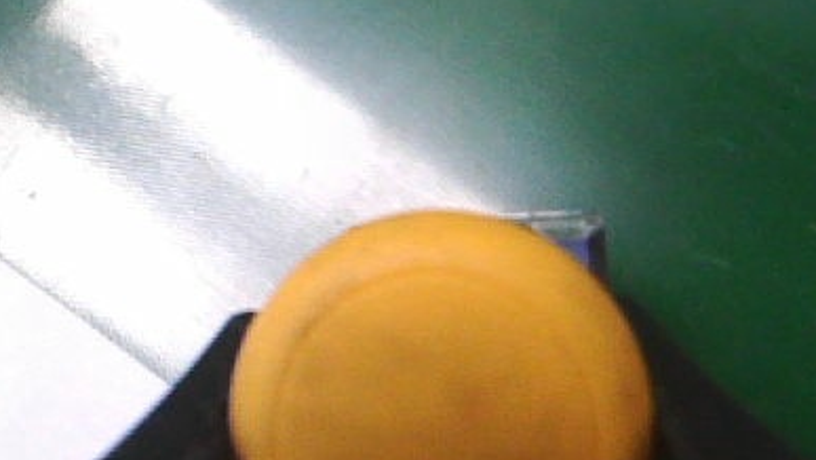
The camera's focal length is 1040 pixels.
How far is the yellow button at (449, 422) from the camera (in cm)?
8.9
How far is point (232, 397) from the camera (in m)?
0.092
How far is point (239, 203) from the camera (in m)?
0.207
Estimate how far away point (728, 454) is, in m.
0.081
